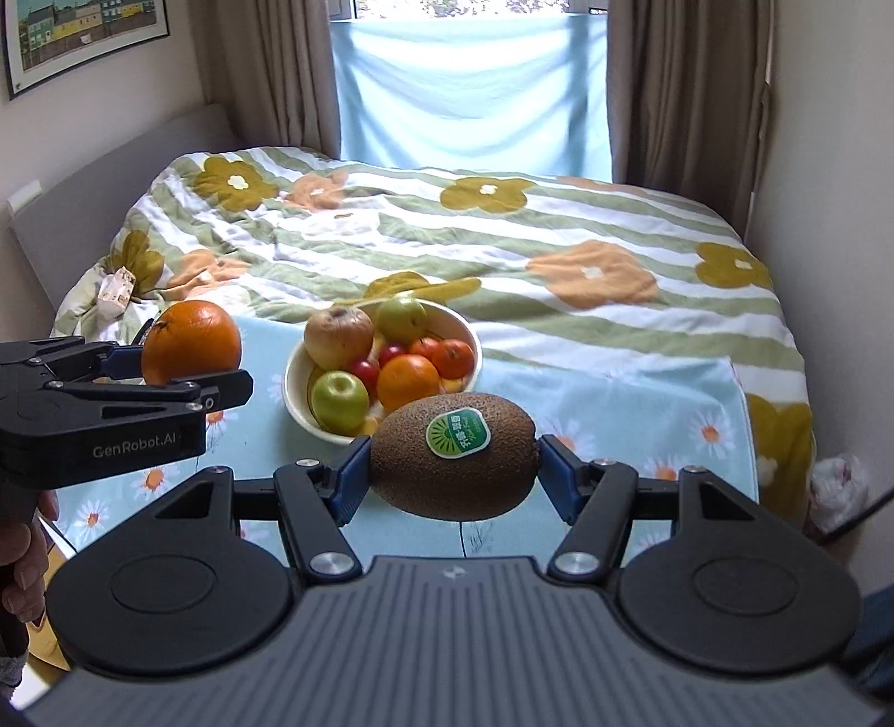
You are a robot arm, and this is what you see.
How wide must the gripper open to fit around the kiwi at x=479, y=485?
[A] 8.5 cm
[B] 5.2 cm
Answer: B
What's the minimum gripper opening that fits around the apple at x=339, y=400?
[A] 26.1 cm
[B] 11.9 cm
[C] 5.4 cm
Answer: C
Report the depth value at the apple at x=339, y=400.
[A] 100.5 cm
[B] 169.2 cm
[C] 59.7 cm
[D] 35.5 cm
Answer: D
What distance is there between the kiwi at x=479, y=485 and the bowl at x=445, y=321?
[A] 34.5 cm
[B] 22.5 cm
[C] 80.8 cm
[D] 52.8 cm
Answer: A
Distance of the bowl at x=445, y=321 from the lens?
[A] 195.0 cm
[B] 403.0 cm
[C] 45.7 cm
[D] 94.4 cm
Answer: C
